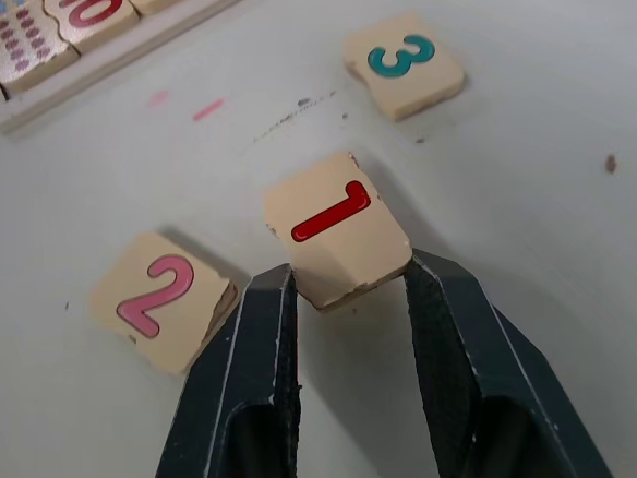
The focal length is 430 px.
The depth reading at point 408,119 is 13.0 centimetres.
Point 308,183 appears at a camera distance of 10.7 centimetres.
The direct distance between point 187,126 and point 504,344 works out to 11.4 centimetres.
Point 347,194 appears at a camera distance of 10.4 centimetres.
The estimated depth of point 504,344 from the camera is 6.5 centimetres.
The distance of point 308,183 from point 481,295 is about 5.1 centimetres.
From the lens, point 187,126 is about 13.8 centimetres away.
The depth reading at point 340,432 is 9.5 centimetres.
